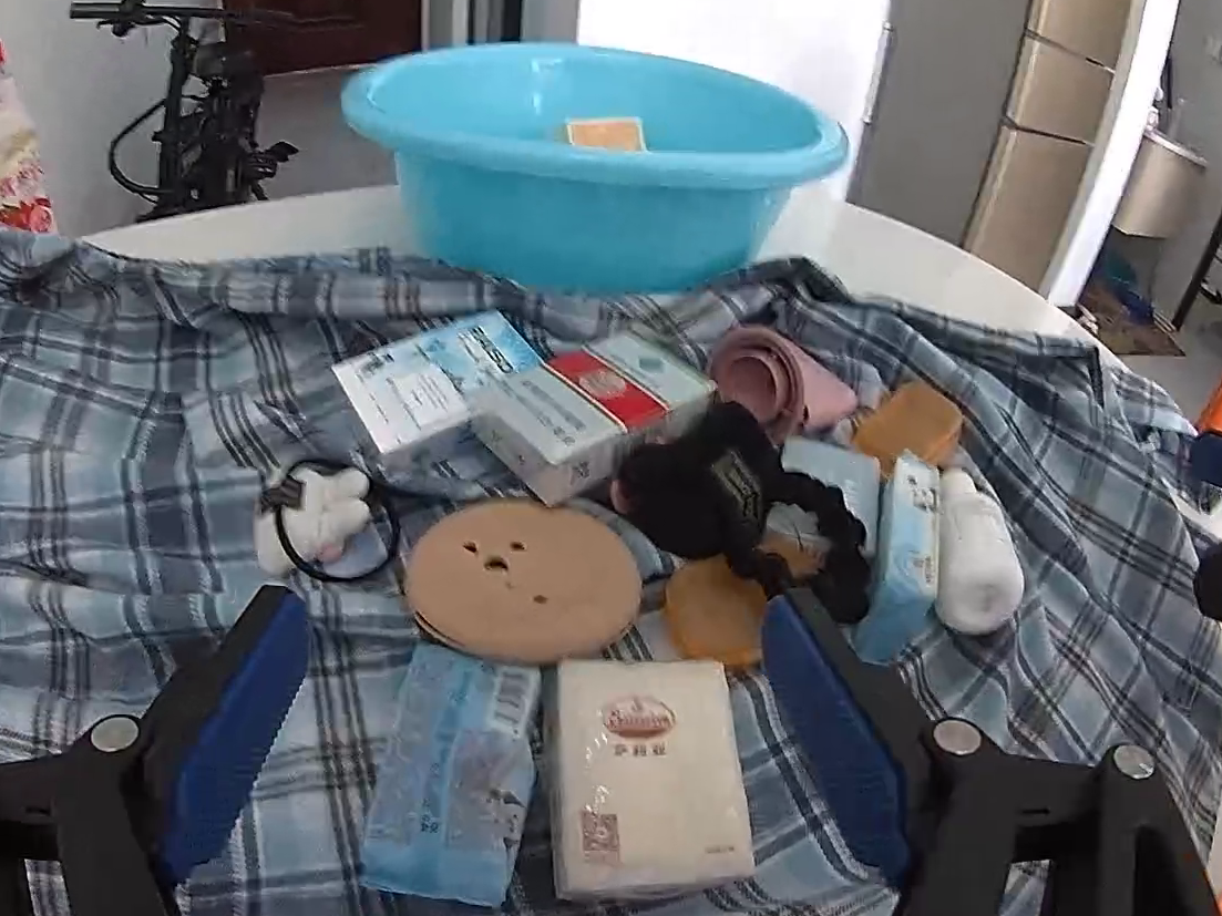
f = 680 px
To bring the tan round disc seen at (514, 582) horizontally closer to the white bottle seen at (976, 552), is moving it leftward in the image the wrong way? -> yes
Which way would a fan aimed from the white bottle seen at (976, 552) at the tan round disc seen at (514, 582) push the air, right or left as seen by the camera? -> left
